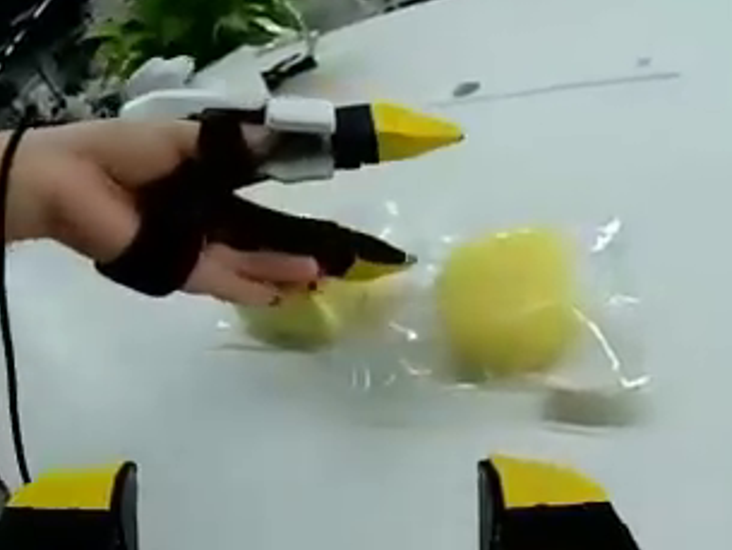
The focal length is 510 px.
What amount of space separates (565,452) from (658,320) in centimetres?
8.6

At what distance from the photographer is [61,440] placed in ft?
1.195

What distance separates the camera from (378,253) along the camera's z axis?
0.303 metres

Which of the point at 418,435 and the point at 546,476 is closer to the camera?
the point at 546,476

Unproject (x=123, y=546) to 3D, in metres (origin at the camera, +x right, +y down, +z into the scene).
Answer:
(-0.045, 0.054, 0.080)

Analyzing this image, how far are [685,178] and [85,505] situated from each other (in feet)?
1.194

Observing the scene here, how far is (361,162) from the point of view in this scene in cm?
24.7

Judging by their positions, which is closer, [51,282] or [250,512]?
[250,512]

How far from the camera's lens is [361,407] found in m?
0.280

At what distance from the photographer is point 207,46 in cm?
72.2

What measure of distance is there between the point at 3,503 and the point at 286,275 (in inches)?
13.39

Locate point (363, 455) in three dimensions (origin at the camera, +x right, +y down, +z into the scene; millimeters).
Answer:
(0, 94, 253)

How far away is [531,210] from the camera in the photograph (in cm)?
34.6

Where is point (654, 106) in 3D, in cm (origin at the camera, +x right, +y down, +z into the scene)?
(25.3, -13.9, 37.0)

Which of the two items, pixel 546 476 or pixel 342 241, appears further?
pixel 342 241

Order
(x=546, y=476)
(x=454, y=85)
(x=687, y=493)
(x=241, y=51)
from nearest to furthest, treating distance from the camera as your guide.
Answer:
(x=546, y=476)
(x=687, y=493)
(x=454, y=85)
(x=241, y=51)

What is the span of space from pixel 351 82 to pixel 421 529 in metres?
0.706

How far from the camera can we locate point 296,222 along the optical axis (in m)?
0.276

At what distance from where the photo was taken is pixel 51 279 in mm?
708

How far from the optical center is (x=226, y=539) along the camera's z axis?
24.1cm

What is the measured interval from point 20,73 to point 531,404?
20.631ft

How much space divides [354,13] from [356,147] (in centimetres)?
525.6

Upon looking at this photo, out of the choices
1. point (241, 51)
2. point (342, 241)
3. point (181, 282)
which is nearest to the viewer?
point (181, 282)
